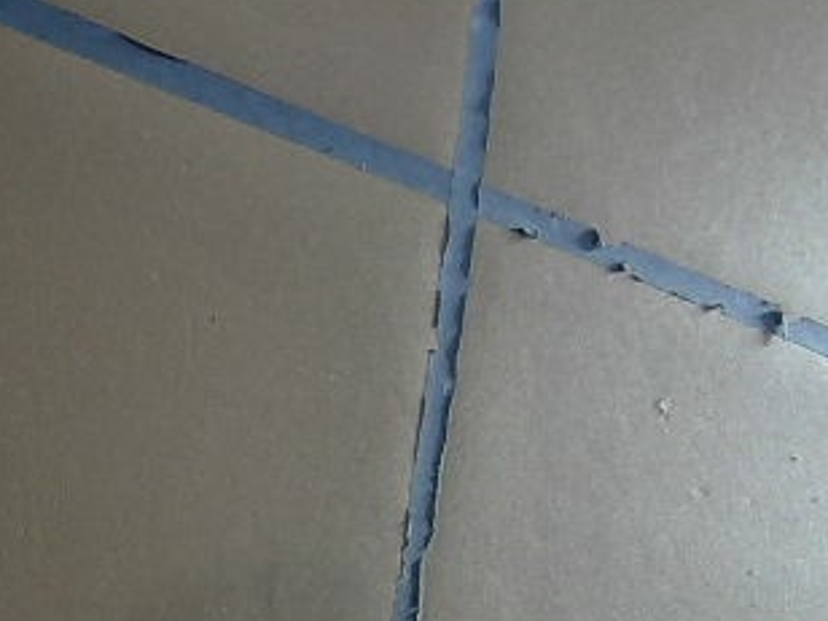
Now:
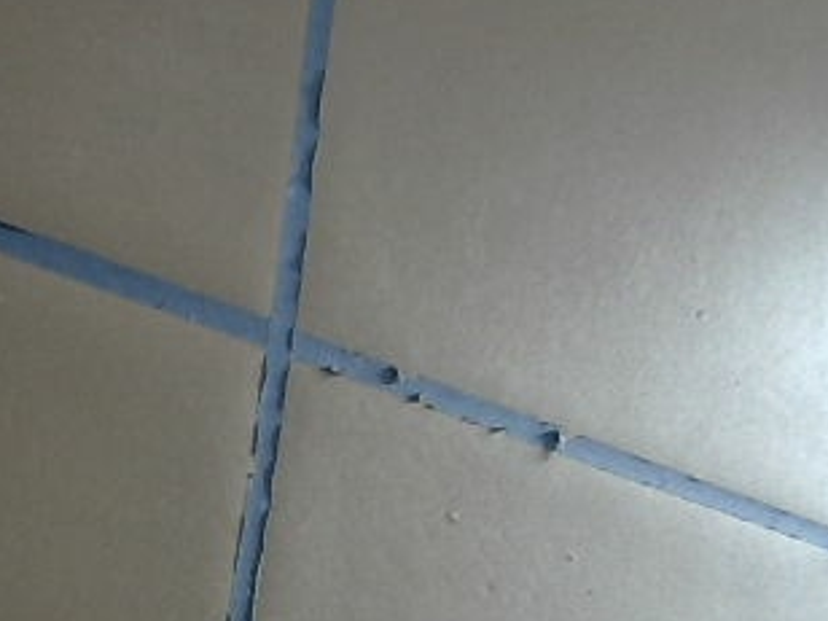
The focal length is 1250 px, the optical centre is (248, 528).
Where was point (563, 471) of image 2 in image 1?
[785, 359]
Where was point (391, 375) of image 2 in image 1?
[591, 239]
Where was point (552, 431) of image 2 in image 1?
[773, 311]
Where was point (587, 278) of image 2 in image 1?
[811, 135]
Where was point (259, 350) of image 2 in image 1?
[441, 206]
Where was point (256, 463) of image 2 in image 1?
[438, 337]
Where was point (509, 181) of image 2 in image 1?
[722, 20]
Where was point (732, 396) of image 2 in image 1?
out of view
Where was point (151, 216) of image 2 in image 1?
[318, 46]
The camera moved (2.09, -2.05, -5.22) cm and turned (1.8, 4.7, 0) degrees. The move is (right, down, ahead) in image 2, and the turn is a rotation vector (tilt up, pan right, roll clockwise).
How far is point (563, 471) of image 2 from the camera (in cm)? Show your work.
Same point in image 1: (785, 359)
Lens distortion: small
With the camera's turn undone = (785, 359) rotated by (-1.8, -4.7, 0) degrees = (666, 403)
Shift in x = 666 - 563 = 103 px
Pixels from centre = 666 - 248 = 418 px
Depth = (focal length × move right - pixels from centre × move ahead) / shift = (1250 × 2.09 - 418 × (-5.22)) / 103 = (2612.5 - (-2181.96)) / 103 = 4794.46 / 103 = 46.5 cm
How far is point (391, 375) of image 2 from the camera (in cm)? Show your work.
Same point in image 1: (591, 239)
Lens distortion: small
With the camera's turn undone = (591, 239) rotated by (-1.8, -4.7, 0) degrees = (481, 285)
Shift in x = 481 - 391 = 90 px
Pixels from centre = 481 - 248 = 233 px
Depth = (focal length × move right - pixels from centre × move ahead) / shift = (1250 × 2.09 - 233 × (-5.22)) / 90 = (2612.5 - (-1216.26)) / 90 = 3828.76 / 90 = 42.5 cm
